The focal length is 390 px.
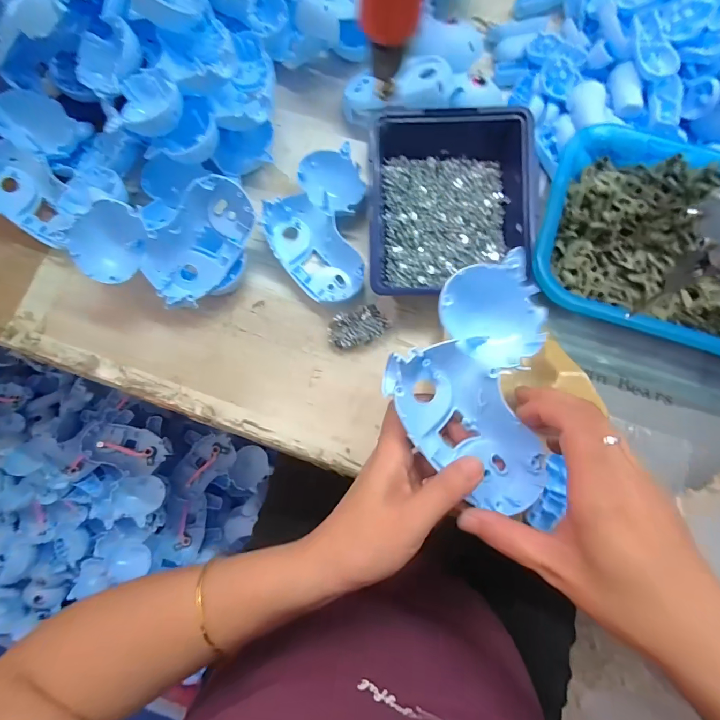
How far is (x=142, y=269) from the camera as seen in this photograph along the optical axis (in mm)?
353

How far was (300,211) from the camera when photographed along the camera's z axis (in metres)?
0.397

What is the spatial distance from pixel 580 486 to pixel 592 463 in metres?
0.014

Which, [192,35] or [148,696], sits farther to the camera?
[192,35]

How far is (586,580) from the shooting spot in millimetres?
204

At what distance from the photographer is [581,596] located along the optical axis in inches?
8.05

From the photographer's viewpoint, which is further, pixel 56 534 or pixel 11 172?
pixel 56 534

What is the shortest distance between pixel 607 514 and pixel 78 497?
2.505 feet

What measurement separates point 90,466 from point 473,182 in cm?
68.7

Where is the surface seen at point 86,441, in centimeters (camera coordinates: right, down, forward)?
(-41.8, 12.5, 59.4)

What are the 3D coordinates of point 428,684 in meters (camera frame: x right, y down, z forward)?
(0.042, 0.201, 0.241)

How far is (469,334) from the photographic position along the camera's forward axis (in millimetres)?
275

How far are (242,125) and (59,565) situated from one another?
0.823m

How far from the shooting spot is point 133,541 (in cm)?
62.1

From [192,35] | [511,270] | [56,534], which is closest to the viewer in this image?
[511,270]

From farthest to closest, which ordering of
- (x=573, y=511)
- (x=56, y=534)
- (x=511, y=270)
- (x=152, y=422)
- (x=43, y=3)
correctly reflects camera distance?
(x=56, y=534) → (x=152, y=422) → (x=43, y=3) → (x=511, y=270) → (x=573, y=511)

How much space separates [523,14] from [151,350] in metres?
0.559

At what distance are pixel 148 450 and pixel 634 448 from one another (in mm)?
637

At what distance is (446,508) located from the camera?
0.229 metres

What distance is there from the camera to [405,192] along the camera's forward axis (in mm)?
379

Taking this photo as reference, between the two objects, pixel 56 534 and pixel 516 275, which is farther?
pixel 56 534

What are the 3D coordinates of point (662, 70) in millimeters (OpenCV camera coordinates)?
(275, -263, 353)

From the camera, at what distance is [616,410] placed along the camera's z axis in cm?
36.0
